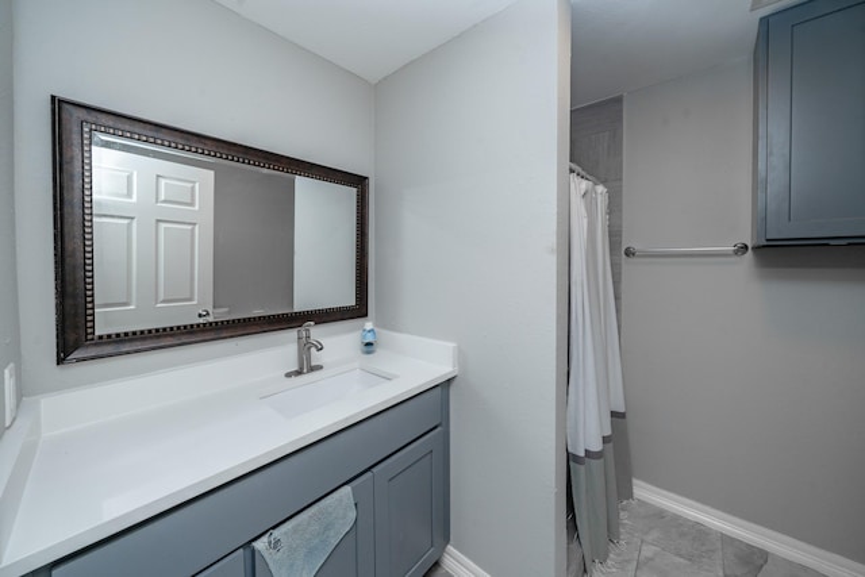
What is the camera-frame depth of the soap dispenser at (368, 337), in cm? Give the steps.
Edge pixels: (369, 321), (369, 354)
Real size across the view ≈ 16.6 cm
Apparent size = 354 - 321 = 33 px
Focal length ≈ 330 px
Depth = focal length × real size / apparent size = 330 × 16.6 / 33 = 166.0 cm
